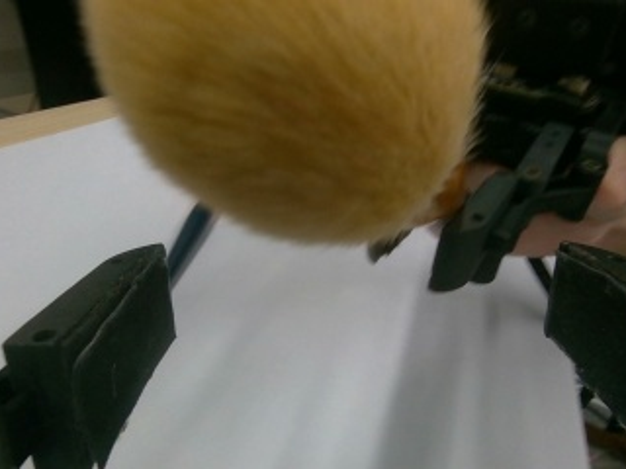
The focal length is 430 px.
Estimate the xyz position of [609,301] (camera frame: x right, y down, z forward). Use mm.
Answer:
(58, 13, 82)

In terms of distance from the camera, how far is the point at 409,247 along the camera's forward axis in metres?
0.380

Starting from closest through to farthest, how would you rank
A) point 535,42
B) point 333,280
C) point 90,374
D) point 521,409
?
point 90,374 < point 535,42 < point 521,409 < point 333,280

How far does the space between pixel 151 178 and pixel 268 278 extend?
0.542ft

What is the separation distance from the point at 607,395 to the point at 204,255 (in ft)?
0.880

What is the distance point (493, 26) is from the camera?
17.9 cm

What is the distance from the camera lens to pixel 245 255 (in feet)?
1.059

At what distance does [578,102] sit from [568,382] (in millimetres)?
198

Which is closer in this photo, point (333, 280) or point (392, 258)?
point (333, 280)

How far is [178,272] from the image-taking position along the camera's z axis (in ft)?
0.947

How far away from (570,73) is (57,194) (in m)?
0.352

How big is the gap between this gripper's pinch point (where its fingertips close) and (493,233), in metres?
0.040

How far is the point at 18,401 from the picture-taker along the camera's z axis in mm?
65

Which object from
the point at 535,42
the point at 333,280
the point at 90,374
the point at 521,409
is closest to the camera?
the point at 90,374

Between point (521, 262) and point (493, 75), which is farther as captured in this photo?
point (521, 262)

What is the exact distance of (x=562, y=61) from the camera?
17.1 cm

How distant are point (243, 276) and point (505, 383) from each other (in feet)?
0.609

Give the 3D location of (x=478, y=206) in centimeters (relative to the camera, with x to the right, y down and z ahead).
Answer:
(4.0, -0.7, 10.2)

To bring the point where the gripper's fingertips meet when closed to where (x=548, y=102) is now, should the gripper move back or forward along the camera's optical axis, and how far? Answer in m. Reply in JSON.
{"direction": "forward", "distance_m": 0.056}

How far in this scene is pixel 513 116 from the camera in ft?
0.585

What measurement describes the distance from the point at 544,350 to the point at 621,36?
8.48 inches

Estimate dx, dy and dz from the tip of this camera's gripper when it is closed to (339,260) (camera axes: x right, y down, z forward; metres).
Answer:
(0.011, 0.014, 0.228)

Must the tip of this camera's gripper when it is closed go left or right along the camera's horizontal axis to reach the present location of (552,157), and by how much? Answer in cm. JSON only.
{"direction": "right", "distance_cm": 6.9}

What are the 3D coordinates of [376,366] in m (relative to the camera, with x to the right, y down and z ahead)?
(0.039, 0.080, 0.257)

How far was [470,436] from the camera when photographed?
0.228 meters

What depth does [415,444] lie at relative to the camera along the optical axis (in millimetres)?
218
